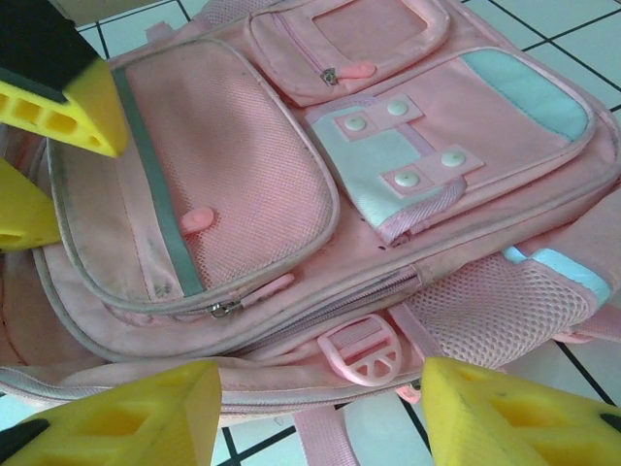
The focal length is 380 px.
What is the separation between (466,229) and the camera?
0.207m

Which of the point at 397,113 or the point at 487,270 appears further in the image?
the point at 397,113

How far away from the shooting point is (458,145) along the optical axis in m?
0.241

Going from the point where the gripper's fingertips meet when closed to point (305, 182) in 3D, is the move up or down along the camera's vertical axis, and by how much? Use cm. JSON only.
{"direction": "up", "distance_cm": 6.6}

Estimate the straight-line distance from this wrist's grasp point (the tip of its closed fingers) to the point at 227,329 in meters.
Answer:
0.108

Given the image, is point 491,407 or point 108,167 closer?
point 491,407

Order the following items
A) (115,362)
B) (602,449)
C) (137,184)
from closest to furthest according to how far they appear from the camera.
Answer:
(602,449), (115,362), (137,184)

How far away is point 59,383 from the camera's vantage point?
0.163 meters

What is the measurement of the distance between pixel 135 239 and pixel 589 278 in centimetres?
23.2

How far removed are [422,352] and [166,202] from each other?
15.9 cm

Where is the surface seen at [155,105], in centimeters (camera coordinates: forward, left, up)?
(26.9, 10.9, 9.3)

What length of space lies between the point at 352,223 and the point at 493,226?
7.7 cm

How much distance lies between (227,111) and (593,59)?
0.343m

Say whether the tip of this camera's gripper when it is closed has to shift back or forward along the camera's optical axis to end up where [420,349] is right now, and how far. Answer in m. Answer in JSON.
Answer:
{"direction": "forward", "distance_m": 0.085}

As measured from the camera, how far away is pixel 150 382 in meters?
0.078

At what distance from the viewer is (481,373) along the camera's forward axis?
0.079m

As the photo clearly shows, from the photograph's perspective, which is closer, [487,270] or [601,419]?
[601,419]

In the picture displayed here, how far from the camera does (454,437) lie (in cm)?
7.2

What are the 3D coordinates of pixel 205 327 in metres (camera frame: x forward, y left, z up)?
(0.193, 0.053, -0.046)

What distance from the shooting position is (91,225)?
0.695 feet

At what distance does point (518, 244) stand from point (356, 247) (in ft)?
0.304

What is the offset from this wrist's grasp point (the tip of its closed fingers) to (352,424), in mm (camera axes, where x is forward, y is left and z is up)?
(124, -22, -73)

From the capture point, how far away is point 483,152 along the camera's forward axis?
9.29 inches

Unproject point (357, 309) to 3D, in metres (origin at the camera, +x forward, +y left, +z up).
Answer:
(0.192, -0.024, -0.036)

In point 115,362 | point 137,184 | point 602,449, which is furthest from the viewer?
point 137,184

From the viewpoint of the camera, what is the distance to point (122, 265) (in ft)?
0.651

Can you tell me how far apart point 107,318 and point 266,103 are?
16.9cm
